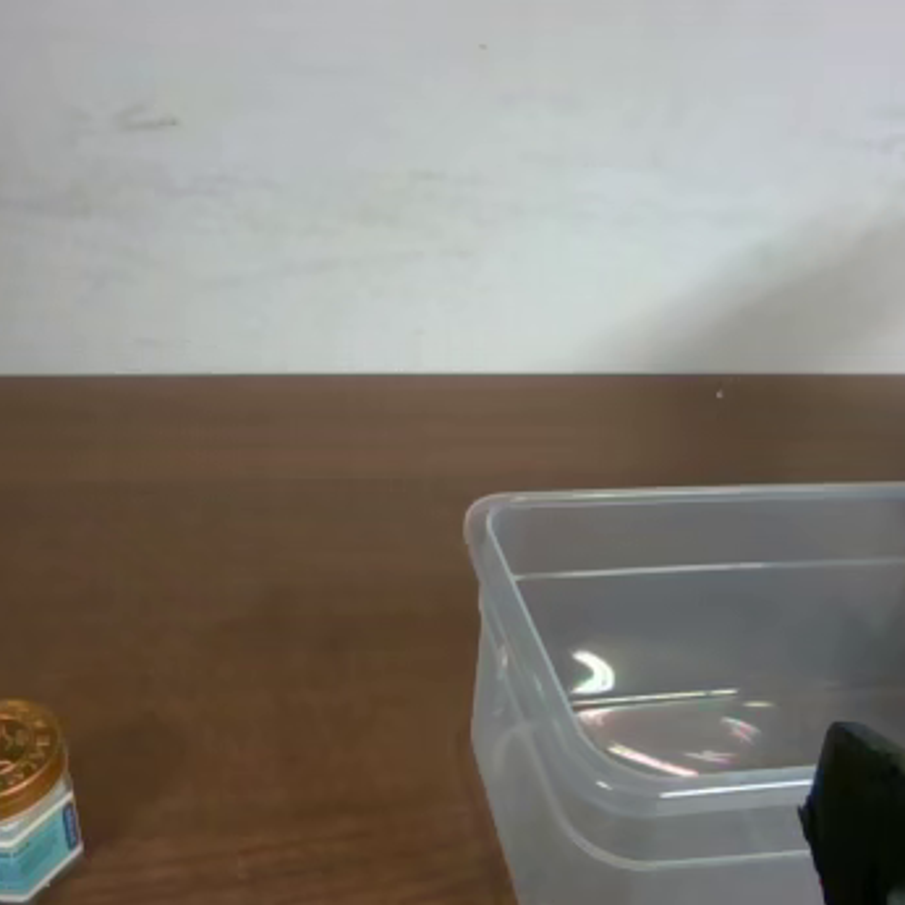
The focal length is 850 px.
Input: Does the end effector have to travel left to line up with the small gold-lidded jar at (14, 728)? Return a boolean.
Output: true
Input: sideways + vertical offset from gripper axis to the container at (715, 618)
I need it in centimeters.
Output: Move the gripper 12.1 cm right and 12.6 cm down.
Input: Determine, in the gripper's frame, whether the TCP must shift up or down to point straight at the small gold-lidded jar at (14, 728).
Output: The gripper should go down.
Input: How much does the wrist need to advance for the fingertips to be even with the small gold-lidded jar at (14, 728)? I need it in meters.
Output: The small gold-lidded jar at (14, 728): 0.119 m.
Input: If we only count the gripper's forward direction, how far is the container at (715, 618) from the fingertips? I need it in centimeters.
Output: 20.3 cm in the pointing direction.
